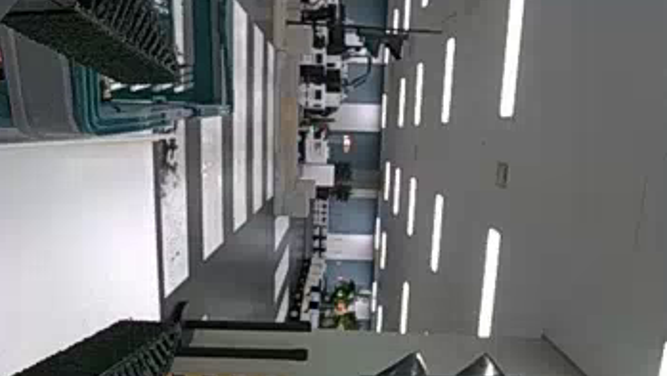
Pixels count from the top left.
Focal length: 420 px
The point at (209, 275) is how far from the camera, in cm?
338.8

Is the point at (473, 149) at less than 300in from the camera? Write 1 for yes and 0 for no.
1

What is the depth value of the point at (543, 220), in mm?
3283

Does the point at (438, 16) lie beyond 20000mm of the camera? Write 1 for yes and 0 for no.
0

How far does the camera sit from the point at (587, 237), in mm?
2705

